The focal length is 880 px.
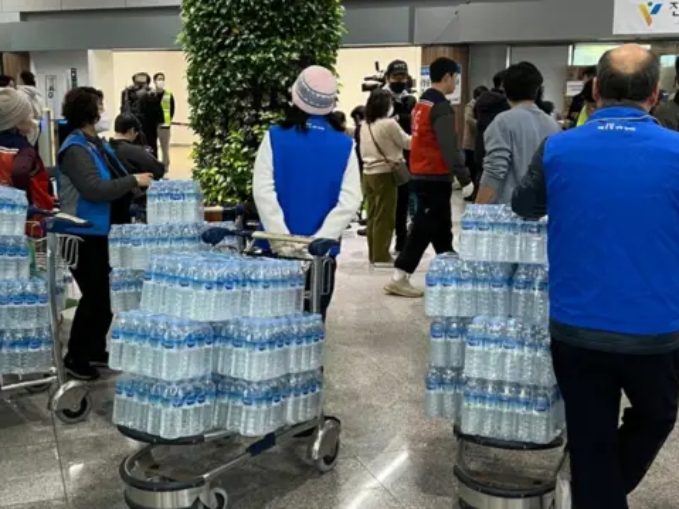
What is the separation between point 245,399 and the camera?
3.13 m

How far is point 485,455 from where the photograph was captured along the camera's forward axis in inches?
154

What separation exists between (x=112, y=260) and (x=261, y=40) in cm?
184

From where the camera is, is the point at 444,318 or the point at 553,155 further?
the point at 444,318

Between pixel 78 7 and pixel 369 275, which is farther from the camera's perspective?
pixel 78 7

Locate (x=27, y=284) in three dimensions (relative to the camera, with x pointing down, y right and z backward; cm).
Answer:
(14, -143, -404)

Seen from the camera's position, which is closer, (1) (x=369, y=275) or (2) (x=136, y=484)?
(2) (x=136, y=484)

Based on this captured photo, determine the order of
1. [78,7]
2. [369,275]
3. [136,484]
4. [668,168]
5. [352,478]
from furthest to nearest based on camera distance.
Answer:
[78,7] → [369,275] → [352,478] → [136,484] → [668,168]

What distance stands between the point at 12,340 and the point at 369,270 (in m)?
4.33

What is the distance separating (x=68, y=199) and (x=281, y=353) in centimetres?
207

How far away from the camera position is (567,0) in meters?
12.3

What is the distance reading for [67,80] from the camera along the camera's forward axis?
17976 millimetres

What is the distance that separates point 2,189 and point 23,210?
128mm

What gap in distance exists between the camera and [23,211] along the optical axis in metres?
3.90

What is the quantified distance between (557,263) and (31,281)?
2490mm

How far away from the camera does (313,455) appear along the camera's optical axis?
360 centimetres

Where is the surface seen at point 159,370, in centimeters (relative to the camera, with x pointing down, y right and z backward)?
(40, -61, -300)

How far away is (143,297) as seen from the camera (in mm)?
3175

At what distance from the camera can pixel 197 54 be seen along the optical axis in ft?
18.6

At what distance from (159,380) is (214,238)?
863 mm

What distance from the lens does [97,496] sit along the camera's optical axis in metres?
3.44

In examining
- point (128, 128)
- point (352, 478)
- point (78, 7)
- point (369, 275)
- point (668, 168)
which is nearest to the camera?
point (668, 168)

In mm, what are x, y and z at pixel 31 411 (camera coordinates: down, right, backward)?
(784, -1533, -4373)
